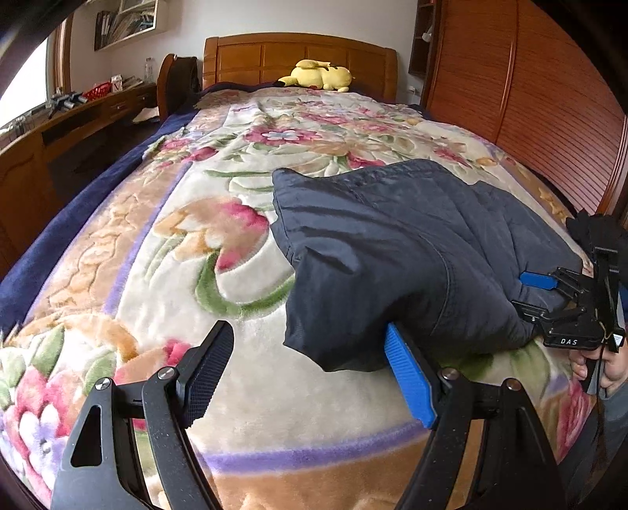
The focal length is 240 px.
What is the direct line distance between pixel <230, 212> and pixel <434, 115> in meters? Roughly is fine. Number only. 1.58
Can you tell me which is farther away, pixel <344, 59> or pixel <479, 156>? pixel <344, 59>
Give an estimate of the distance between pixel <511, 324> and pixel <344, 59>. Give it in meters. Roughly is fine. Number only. 1.86
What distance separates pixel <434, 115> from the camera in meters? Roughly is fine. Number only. 1.23
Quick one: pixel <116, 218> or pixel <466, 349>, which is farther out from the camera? pixel <116, 218>
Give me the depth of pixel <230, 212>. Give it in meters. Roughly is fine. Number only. 0.29
